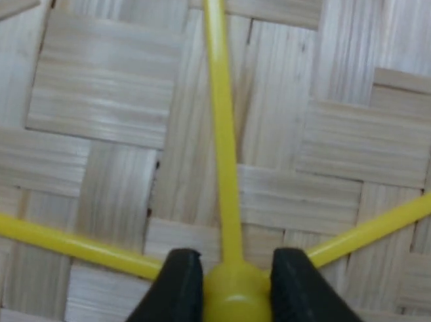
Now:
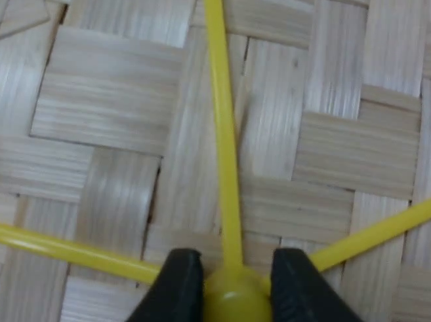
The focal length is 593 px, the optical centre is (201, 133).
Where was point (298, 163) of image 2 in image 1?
[302, 153]
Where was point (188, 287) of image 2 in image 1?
on the gripper
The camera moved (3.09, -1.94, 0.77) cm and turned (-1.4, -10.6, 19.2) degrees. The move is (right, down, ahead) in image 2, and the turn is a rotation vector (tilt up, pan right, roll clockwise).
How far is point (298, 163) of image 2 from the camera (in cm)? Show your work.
Match in image 1: (302, 153)
Lens distortion: small
Without the rotation = (302, 153) rotated by (1.4, 10.6, -19.2) degrees = (416, 84)
Parallax in x = 416 - 298 = 118 px
Pixels from centre = 416 - 201 = 215 px
Depth = (focal length · move right - pixels from centre · move ahead) / parallax = (593 · 3.09 - 215 · 0.77) / 118 = (1832.37 - 165.55) / 118 = 1666.82 / 118 = 14.1 cm
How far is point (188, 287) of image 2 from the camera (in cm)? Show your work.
Match in image 1: it moves with the camera, so can't triangulate
Estimated depth ≈ 9.8 cm
